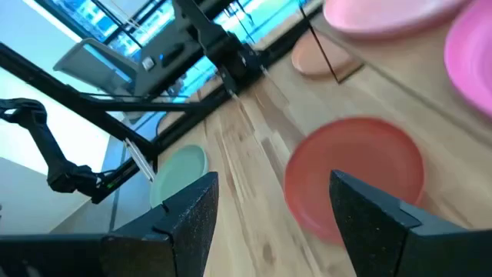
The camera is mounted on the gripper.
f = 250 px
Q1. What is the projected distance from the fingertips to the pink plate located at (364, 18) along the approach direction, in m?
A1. Only counting the approach direction, the pink plate located at (364, 18) is forward of the fingertip plane by 0.279 metres.

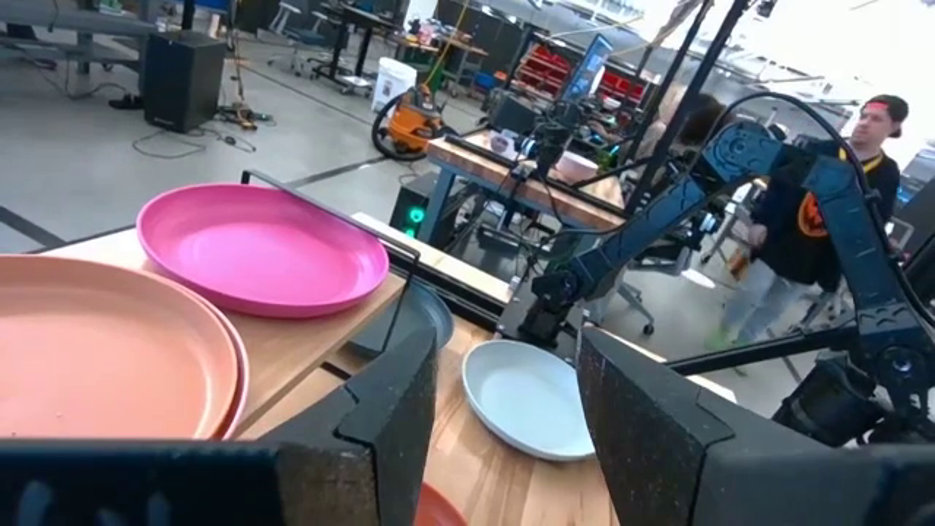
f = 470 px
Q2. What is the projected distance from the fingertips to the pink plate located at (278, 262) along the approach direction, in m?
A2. Only counting the approach direction, the pink plate located at (278, 262) is forward of the fingertip plane by 0.283 metres.

